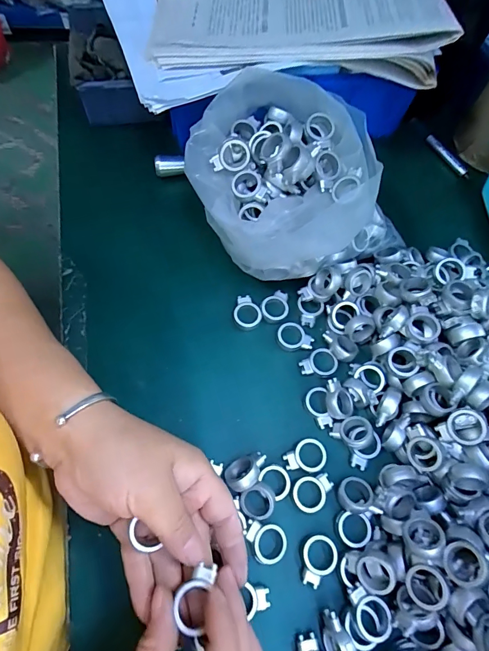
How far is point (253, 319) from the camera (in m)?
0.348
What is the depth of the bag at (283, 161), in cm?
34.5
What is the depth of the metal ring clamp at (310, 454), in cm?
30.5
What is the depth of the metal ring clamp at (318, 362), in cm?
33.7
